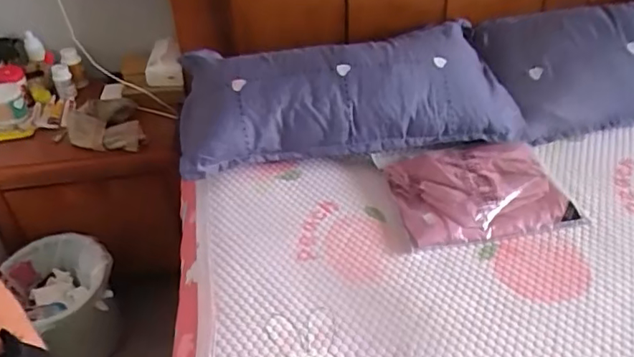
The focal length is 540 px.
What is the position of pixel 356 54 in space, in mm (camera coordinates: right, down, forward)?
(79, -245, 1059)

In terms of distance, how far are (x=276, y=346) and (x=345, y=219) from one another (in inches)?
11.65

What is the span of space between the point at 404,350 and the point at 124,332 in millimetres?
823

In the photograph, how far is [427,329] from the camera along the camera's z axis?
2.725 feet

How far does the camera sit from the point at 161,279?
150.9 cm

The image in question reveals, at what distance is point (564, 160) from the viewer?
1113 mm

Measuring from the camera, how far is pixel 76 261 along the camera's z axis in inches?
51.56

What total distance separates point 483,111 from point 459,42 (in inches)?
7.97

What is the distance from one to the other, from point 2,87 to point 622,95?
1.465 m

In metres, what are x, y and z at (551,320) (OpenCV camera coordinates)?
(0.366, 0.221, 0.836)

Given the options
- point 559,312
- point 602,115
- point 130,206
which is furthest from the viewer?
point 130,206

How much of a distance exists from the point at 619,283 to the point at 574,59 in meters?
0.509

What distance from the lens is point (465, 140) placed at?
1.099 m

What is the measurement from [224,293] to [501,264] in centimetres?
47.5

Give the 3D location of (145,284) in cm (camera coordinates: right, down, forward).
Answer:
(-48.2, 29.9, 150.1)

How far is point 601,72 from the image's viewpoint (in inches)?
45.64

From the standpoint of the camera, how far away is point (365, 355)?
794 millimetres

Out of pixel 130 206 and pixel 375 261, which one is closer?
pixel 375 261

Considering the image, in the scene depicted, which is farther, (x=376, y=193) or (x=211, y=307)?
(x=376, y=193)

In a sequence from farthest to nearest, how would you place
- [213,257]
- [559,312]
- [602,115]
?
[602,115] → [213,257] → [559,312]

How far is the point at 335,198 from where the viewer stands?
41.26 inches

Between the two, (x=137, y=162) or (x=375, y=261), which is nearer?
(x=375, y=261)

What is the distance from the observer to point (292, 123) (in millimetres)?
1038
